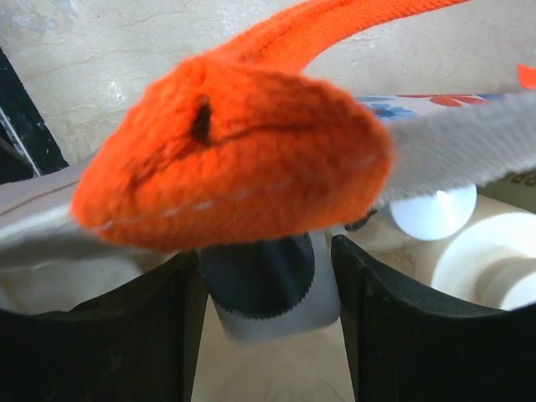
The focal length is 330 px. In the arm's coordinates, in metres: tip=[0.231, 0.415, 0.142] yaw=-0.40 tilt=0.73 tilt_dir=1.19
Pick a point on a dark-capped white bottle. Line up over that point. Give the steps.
Dark-capped white bottle: at (268, 293)
Going straight down, the gripper lands at: (271, 240)
Gap right in the picture ≈ 0.000 m
Gap up in the picture ≈ -0.003 m
Picture right, in the arm's axes = (cos(yaw), sin(yaw)) = (cos(-0.40), sin(-0.40)) = (0.921, -0.389)
Picture up, in the arm's axes = (-sin(yaw), cos(yaw)) = (0.389, 0.921)
Move = gap right * picture right + gap up * picture up = 0.000 * (0.921, -0.389) + (-0.003) * (0.389, 0.921) = (-0.001, -0.003) m
Target = tip + move = (0.231, 0.415) + (-0.001, -0.003) = (0.230, 0.412) m
Length of the move = sqrt((-0.001)^2 + (-0.003)^2) = 0.003 m
Lined up before moving (within 0.02 m)? 0.003 < 0.02, so yes
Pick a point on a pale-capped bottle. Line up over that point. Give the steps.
Pale-capped bottle: at (434, 211)
Going straight down, the gripper lands at: (271, 240)
Gap right in the picture ≈ 0.054 m
Gap up in the picture ≈ 0.021 m
Picture right, in the arm's axes = (cos(yaw), sin(yaw)) = (cos(-0.40), sin(-0.40)) = (0.921, -0.389)
Picture up, in the arm's axes = (-sin(yaw), cos(yaw)) = (0.389, 0.921)
Move = gap right * picture right + gap up * picture up = 0.054 * (0.921, -0.389) + 0.021 * (0.389, 0.921) = (0.058, -0.002) m
Target = tip + move = (0.231, 0.415) + (0.058, -0.002) = (0.289, 0.413) m
Length of the move = sqrt(0.058^2 + (-0.002)^2) = 0.058 m
Lined up before moving (within 0.02 m)? 0.058 >= 0.02, so no
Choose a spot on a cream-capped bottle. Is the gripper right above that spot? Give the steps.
Cream-capped bottle: at (481, 260)
Going straight down, the gripper lands at: (271, 240)
Gap right in the picture ≈ 0.092 m
Gap up in the picture ≈ -0.007 m
Picture right, in the arm's axes = (cos(yaw), sin(yaw)) = (cos(-0.40), sin(-0.40)) = (0.921, -0.389)
Picture up, in the arm's axes = (-sin(yaw), cos(yaw)) = (0.389, 0.921)
Move = gap right * picture right + gap up * picture up = 0.092 * (0.921, -0.389) + (-0.007) * (0.389, 0.921) = (0.082, -0.042) m
Target = tip + move = (0.231, 0.415) + (0.082, -0.042) = (0.313, 0.373) m
Length of the move = sqrt(0.082^2 + (-0.042)^2) = 0.092 m
Lined up (within 0.02 m)? 0.092 >= 0.02, so no
